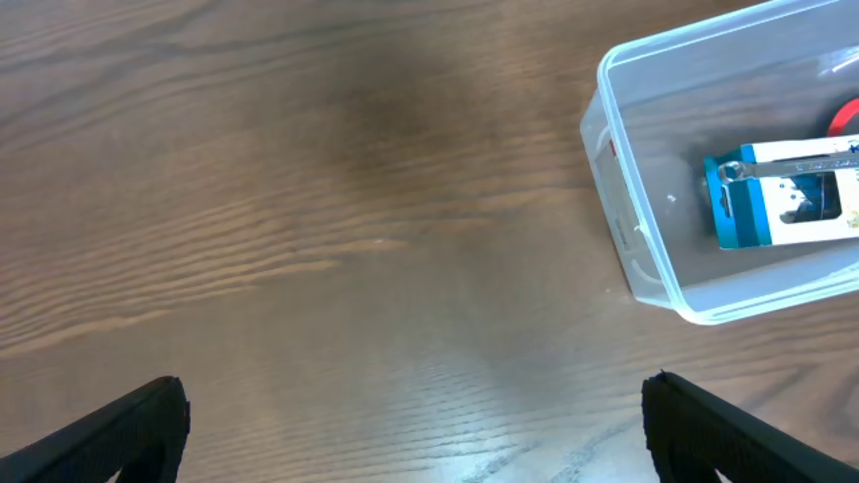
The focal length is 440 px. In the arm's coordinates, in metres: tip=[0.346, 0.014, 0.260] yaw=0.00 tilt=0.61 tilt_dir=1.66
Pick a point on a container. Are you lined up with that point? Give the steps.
Container: at (741, 79)
Going straight down, the gripper lands at: (451, 332)
Offset right in the image ~ 0.251 m
Offset up in the image ~ 0.216 m
Image right, in the arm's axes = (cos(yaw), sin(yaw)) = (cos(0.00), sin(0.00)) = (1.000, 0.000)
Image up, in the arm's axes = (-sin(yaw), cos(yaw)) = (0.000, 1.000)
Move = offset right * image right + offset up * image up = 0.251 * (1.000, 0.000) + 0.216 * (0.000, 1.000) = (0.251, 0.216) m
Target = tip + move = (0.346, 0.014) + (0.251, 0.216) = (0.597, 0.230) m
Length of the move = sqrt(0.251**2 + 0.216**2) = 0.331 m
Lined up (within 0.02 m)? 0.331 >= 0.02, so no
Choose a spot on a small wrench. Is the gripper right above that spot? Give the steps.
Small wrench: at (734, 169)
Going straight down, the gripper lands at: (451, 332)
Offset right in the image ~ 0.215 m
Offset up in the image ~ 0.124 m
Image right, in the arm's axes = (cos(yaw), sin(yaw)) = (cos(0.00), sin(0.00)) = (1.000, 0.000)
Image up, in the arm's axes = (-sin(yaw), cos(yaw)) = (0.000, 1.000)
Move = offset right * image right + offset up * image up = 0.215 * (1.000, 0.000) + 0.124 * (0.000, 1.000) = (0.215, 0.124) m
Target = tip + move = (0.346, 0.014) + (0.215, 0.124) = (0.561, 0.138) m
Length of the move = sqrt(0.215**2 + 0.124**2) = 0.248 m
Lined up (within 0.02 m)? 0.248 >= 0.02, so no
